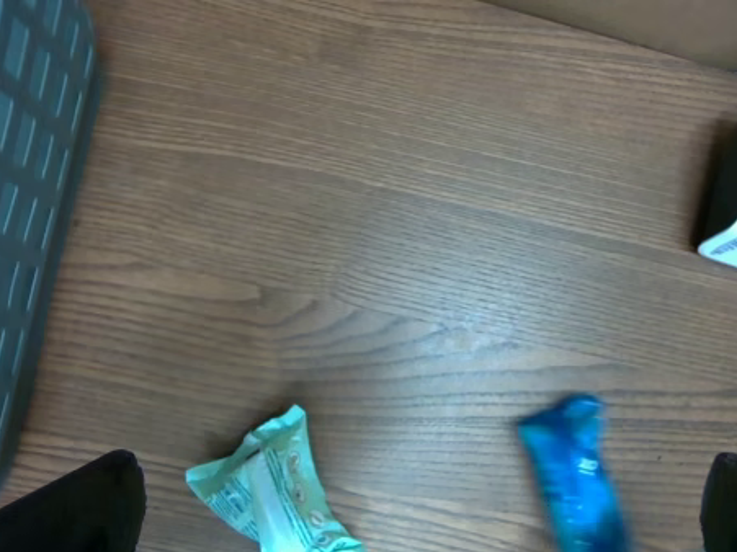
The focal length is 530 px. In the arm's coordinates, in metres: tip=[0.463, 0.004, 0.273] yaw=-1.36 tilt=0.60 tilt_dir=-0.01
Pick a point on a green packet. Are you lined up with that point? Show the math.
Green packet: pixel (259, 487)
Where the gripper would land if lowered vertically: (354, 394)
Error right in the picture ≈ -0.056 m
Error up in the picture ≈ -0.052 m
Picture right, in the arm's axes = (cos(yaw), sin(yaw)) = (cos(-1.36), sin(-1.36)) = (0.209, -0.978)
Picture up, in the arm's axes = (-sin(yaw), cos(yaw)) = (0.978, 0.209)
Move = error right · picture right + error up · picture up = -0.056 · (0.209, -0.978) + (-0.052) · (0.978, 0.209) = (-0.063, 0.044) m
Target = tip + move = (0.463, 0.004) + (-0.063, 0.044) = (0.400, 0.048) m
Length of the move = √((-0.063)² + 0.044²) = 0.077 m
Lined up (within 0.02 m)? 0.077 ≥ 0.02, so no
